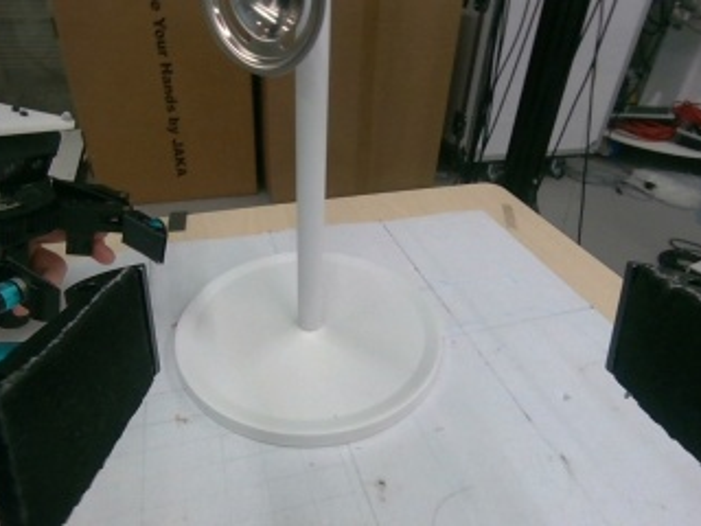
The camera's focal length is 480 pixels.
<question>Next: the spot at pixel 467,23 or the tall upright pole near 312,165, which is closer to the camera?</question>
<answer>the tall upright pole near 312,165</answer>
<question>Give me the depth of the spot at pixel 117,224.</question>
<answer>about 34.9 centimetres</answer>
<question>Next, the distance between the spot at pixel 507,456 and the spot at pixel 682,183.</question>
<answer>about 257.3 centimetres</answer>
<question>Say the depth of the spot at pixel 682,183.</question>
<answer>about 233.8 centimetres</answer>
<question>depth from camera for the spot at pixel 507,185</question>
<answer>about 145.5 centimetres</answer>
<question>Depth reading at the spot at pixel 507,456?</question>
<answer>about 30.4 centimetres</answer>
